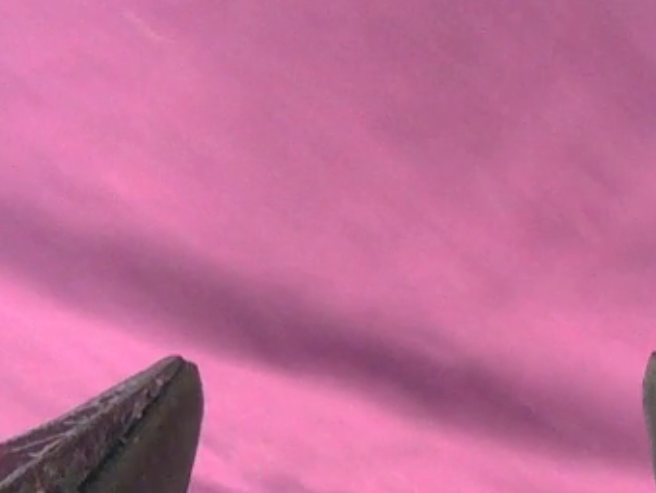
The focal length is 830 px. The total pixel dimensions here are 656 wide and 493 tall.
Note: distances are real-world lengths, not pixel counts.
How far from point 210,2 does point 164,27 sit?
16 mm

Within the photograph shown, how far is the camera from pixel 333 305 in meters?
0.24

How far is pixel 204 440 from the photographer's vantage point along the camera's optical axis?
279 mm

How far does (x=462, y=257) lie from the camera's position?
0.22 m

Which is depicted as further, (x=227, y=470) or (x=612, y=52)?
(x=227, y=470)

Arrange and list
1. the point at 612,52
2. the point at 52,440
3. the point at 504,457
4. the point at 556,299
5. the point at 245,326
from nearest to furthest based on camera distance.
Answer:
the point at 52,440, the point at 612,52, the point at 556,299, the point at 504,457, the point at 245,326

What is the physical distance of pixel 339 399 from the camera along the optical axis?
25.1cm

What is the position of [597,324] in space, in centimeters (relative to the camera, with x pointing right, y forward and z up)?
(7.0, 20.8, -2.0)

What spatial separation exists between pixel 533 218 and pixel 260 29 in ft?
0.28

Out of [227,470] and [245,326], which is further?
[227,470]

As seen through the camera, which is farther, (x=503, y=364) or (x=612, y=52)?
(x=503, y=364)

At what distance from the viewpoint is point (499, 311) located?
218mm

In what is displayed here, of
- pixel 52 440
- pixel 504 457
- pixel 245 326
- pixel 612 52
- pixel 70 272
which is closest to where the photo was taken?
pixel 52 440

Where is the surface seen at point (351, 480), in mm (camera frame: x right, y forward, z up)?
(8, 260, -73)

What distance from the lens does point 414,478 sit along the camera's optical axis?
24.9 centimetres

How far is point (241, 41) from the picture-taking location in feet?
0.73

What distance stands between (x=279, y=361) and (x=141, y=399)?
0.436 feet

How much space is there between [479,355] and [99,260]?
0.405ft

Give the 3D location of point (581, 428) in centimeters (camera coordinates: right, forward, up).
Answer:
(7.0, 22.0, -5.0)

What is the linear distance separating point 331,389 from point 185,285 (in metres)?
0.05

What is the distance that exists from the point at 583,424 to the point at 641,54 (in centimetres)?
10.0

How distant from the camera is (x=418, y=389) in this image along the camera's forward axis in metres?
0.24

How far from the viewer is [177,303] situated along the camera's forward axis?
26.3 cm
